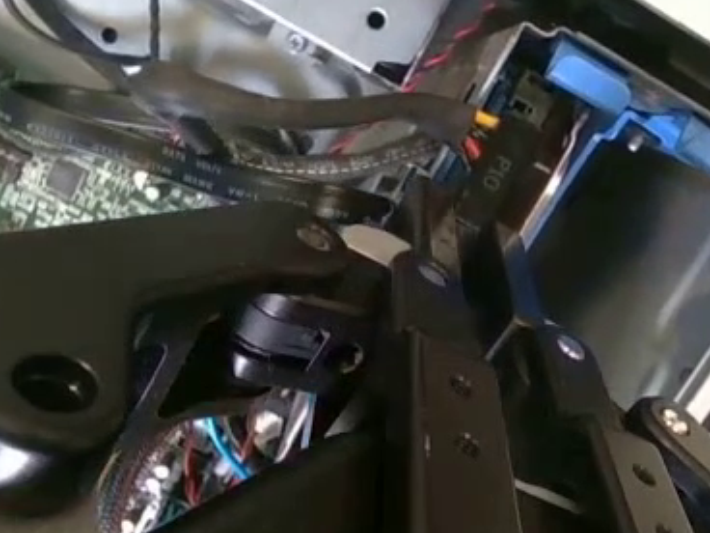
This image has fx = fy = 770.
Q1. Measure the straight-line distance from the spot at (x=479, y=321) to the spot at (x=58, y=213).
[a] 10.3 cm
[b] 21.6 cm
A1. [b] 21.6 cm

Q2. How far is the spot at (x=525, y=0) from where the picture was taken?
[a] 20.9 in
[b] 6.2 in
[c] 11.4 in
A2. [b] 6.2 in

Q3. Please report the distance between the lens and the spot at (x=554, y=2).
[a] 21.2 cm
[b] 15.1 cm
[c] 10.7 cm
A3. [b] 15.1 cm

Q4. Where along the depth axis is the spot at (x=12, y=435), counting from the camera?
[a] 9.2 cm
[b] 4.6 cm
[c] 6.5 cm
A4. [c] 6.5 cm

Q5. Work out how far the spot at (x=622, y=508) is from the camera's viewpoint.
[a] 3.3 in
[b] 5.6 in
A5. [a] 3.3 in

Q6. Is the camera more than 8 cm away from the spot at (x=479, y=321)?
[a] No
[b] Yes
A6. [b] Yes

